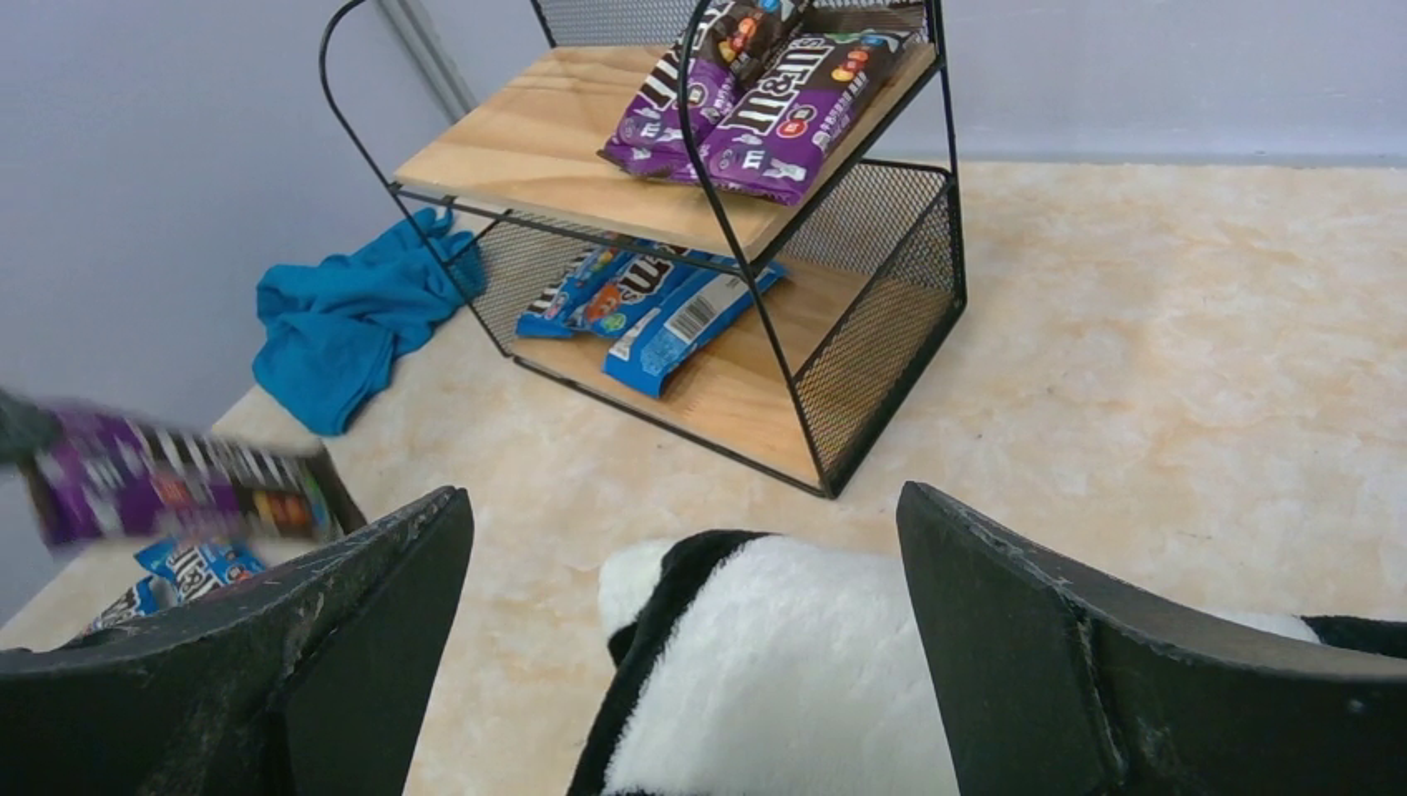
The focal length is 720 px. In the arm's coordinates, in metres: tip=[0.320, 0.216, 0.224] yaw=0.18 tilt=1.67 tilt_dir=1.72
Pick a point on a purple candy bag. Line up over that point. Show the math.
Purple candy bag: at (764, 150)
Spot straight below the gripper: (757, 629)
Offset right in the image ≈ 0.025 m
Offset up in the image ≈ 0.177 m
Image right, in the arm's axes = (cos(yaw), sin(yaw)) = (cos(0.18), sin(0.18)) = (0.984, 0.179)
Image up, in the arm's axes = (-sin(yaw), cos(yaw)) = (-0.179, 0.984)
Move = offset right × image right + offset up × image up = 0.025 × (0.984, 0.179) + 0.177 × (-0.179, 0.984) = (-0.007, 0.179) m
Goal = tip + move = (0.320, 0.216) + (-0.007, 0.179) = (0.313, 0.395) m
Distance to move = √((-0.007)² + 0.179²) = 0.179 m
Lined up before the move (within 0.02 m)? 0.179 ≥ 0.02, so no
